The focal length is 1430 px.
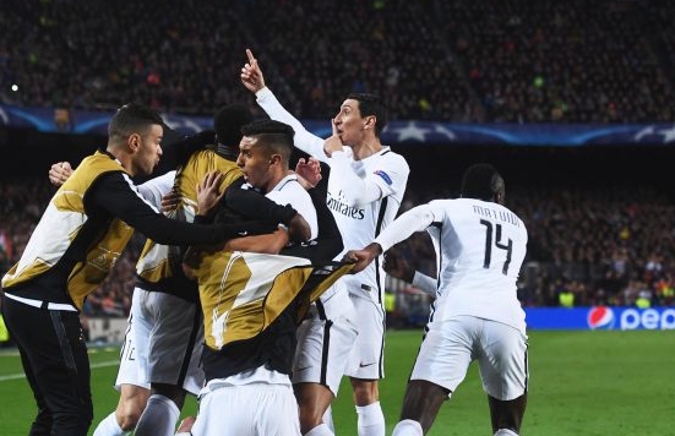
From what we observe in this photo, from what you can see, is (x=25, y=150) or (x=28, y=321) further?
(x=25, y=150)

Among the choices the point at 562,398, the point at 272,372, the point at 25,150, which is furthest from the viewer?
the point at 25,150

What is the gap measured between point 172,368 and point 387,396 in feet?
37.7

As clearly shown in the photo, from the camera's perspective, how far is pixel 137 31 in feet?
169

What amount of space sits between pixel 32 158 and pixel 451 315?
137 feet

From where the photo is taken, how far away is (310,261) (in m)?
7.47

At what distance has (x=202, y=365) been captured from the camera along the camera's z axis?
7434mm

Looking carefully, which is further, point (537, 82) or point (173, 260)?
point (537, 82)

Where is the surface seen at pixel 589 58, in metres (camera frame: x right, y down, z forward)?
(9.59, -6.08, 54.58)

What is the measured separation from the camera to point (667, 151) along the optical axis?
54718 millimetres

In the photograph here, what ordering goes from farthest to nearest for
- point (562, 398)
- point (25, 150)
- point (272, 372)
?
point (25, 150)
point (562, 398)
point (272, 372)

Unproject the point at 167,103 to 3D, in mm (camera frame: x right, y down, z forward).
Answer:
(-5894, -3965, 49208)

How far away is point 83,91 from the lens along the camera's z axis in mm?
48249

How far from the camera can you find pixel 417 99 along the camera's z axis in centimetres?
5211

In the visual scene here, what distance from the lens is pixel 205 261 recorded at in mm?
7469

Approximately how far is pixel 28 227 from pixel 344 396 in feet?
90.2

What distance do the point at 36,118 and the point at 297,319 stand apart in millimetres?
38604

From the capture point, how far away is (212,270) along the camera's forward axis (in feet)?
24.4

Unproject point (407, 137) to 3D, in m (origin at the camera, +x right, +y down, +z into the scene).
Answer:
(2.42, -2.78, 49.56)

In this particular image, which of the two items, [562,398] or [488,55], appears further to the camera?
[488,55]

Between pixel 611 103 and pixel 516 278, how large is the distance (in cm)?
4525

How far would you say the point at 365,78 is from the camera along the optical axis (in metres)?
52.1

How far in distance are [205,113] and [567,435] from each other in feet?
118
